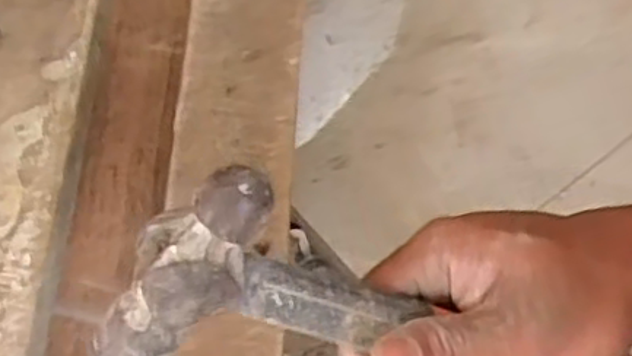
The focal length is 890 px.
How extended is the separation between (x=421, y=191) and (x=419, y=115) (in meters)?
0.055

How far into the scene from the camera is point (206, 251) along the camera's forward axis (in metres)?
0.276

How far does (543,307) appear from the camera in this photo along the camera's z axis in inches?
12.48

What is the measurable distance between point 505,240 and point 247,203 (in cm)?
10.8

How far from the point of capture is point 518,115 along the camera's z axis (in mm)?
580

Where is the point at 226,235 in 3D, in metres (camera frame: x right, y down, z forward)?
(-0.028, 0.018, 0.274)

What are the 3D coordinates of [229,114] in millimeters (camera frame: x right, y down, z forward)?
(-48, -35, 497)

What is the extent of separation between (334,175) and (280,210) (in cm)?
7.8

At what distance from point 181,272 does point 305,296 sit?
48 mm

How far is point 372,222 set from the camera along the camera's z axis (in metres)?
0.535

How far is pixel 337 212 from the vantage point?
1.764 ft

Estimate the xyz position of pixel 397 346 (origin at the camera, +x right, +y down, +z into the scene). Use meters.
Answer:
(0.028, 0.058, 0.306)

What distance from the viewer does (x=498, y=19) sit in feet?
2.027

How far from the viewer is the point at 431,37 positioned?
1.979 ft

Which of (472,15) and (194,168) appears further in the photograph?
(472,15)

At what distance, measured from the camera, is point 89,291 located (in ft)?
1.566

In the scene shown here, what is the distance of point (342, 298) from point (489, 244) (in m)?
0.061

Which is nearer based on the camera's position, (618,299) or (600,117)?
(618,299)

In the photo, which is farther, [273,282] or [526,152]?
[526,152]

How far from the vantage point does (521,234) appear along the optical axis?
0.330m

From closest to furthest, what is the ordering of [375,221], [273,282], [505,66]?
1. [273,282]
2. [375,221]
3. [505,66]

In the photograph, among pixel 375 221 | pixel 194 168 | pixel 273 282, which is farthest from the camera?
pixel 375 221

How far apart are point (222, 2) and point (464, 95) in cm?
17.1
